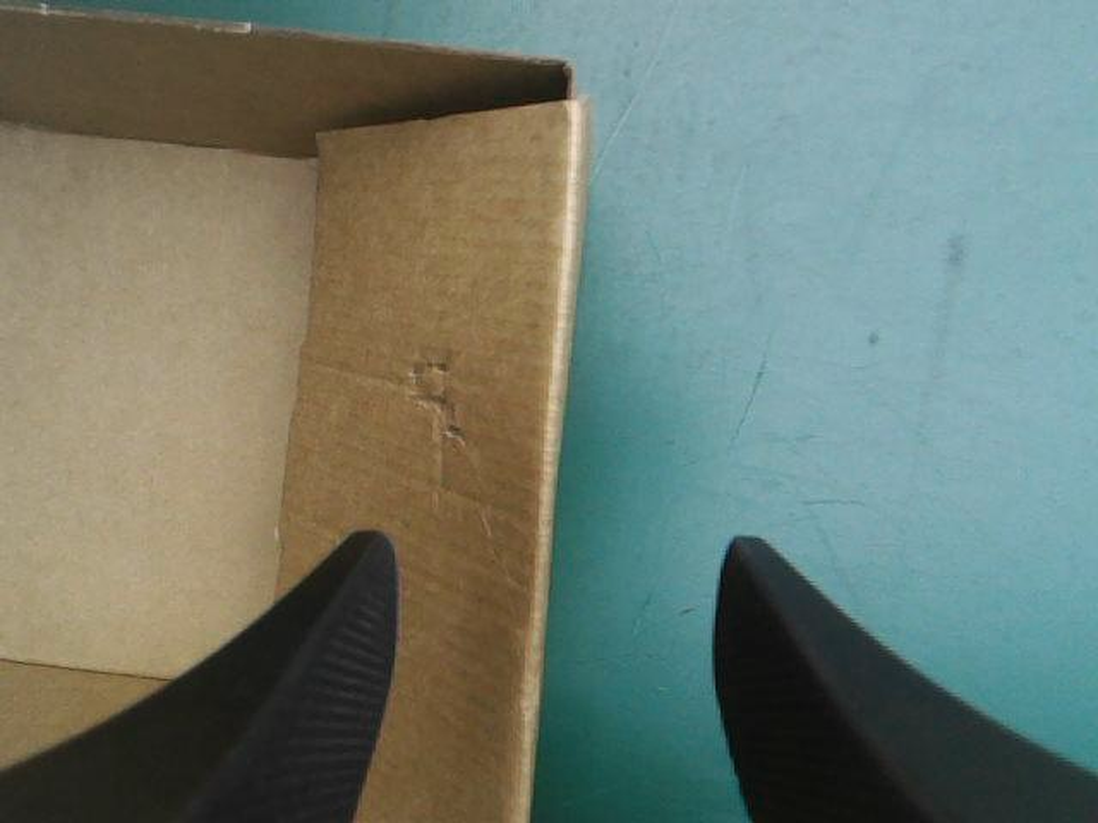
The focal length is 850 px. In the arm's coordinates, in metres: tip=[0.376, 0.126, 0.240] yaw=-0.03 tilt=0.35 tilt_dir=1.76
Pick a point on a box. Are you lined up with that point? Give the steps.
Box: pixel (292, 247)
Where the gripper would land: (587, 462)
Error right in the image ≈ -0.096 m
Error up in the image ≈ 0.067 m
Image right, in the arm's axes = (cos(yaw), sin(yaw)) = (cos(-0.03), sin(-0.03)) = (1.000, -0.030)
Image up, in the arm's axes = (-sin(yaw), cos(yaw)) = (0.030, 1.000)
Move = error right * image right + error up * image up = -0.096 * (1.000, -0.030) + 0.067 * (0.030, 1.000) = (-0.094, 0.070) m
Target = tip + move = (0.376, 0.126) + (-0.094, 0.070) = (0.282, 0.196) m
Distance to move = sqrt((-0.094)^2 + 0.070^2) = 0.117 m
Lined up (within 0.02 m)? 0.117 >= 0.02, so no
